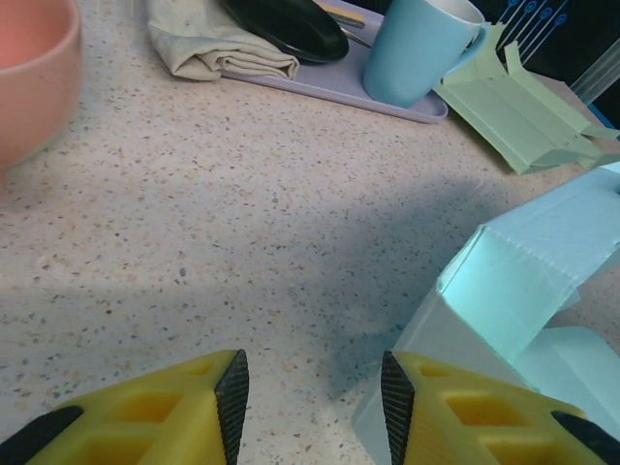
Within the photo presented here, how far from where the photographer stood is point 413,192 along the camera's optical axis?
329 millimetres

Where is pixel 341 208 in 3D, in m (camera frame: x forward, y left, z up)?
(0.284, -0.024, 0.017)

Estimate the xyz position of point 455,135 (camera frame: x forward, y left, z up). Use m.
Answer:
(0.420, -0.163, 0.108)

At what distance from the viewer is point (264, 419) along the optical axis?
0.179 meters

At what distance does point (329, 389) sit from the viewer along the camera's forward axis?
0.199 m

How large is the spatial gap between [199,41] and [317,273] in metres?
0.194

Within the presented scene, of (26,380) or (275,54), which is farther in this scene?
(275,54)

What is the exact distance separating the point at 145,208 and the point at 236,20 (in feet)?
0.731

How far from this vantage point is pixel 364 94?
1.286ft

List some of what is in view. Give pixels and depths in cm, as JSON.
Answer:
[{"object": "cloth", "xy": [207, 43], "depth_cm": 28.0}, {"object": "orange cup", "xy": [29, 77], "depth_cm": 15.4}, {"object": "mug", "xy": [418, 47], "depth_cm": 33.5}, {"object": "tray", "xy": [329, 85], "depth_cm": 37.6}, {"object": "paper box", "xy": [512, 280], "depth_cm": 13.7}, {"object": "green carton", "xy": [517, 111], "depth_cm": 52.6}]

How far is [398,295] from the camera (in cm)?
25.4

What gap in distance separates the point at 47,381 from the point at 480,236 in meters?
0.186

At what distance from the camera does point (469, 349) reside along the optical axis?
0.120m

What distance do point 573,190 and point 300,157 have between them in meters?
0.184

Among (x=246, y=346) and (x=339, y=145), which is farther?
(x=339, y=145)

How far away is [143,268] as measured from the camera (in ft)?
0.659

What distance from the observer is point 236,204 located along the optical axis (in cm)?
25.0

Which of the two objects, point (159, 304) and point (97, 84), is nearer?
point (159, 304)
